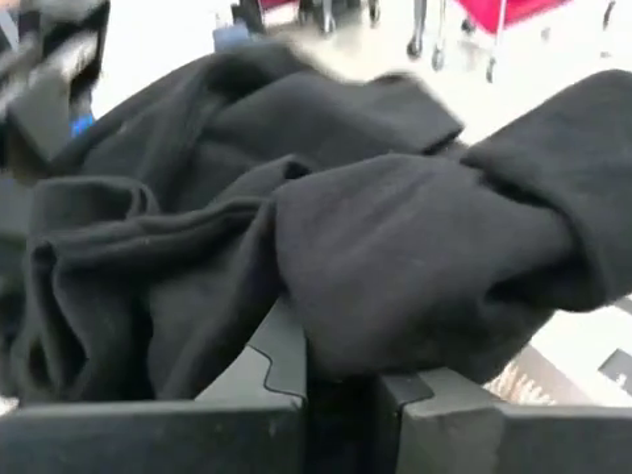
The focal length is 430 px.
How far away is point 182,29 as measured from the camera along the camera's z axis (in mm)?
1444

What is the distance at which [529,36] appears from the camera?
8.825 feet

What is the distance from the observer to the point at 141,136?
0.144 meters

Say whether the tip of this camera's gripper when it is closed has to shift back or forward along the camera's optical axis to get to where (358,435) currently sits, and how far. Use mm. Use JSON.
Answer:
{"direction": "back", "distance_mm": 32}

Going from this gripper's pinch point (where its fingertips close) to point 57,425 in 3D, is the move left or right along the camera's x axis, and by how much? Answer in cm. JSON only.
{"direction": "left", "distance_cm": 2.2}

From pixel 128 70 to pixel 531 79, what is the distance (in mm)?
2250

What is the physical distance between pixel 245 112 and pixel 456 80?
2882 mm

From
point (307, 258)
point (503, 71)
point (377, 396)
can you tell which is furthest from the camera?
point (503, 71)

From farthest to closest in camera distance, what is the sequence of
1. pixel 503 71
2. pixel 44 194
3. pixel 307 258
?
1. pixel 503 71
2. pixel 44 194
3. pixel 307 258

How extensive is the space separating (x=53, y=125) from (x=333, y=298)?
5.44 inches

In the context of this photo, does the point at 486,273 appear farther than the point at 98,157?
No

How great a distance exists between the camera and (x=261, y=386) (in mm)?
60

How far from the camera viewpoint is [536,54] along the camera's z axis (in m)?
2.808

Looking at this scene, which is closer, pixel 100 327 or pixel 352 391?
pixel 352 391

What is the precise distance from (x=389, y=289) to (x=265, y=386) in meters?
0.029

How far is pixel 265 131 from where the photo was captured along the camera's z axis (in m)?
0.136

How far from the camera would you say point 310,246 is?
3.54 inches

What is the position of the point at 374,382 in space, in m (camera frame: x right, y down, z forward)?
(0.009, 0.023, 0.069)

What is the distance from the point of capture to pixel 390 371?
68 millimetres

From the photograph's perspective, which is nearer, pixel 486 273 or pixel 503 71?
pixel 486 273

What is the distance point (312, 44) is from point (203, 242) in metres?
3.835

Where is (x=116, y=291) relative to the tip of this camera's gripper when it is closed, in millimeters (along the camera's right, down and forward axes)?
(-58, -4, 7)

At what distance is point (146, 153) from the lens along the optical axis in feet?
0.467

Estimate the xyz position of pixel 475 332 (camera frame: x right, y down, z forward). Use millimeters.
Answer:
(29, 17, 80)

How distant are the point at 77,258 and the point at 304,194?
6.6 centimetres

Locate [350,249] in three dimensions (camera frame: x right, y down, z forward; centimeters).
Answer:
(0.7, 0.2, 8.6)

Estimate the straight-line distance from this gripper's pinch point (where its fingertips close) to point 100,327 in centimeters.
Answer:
6.1
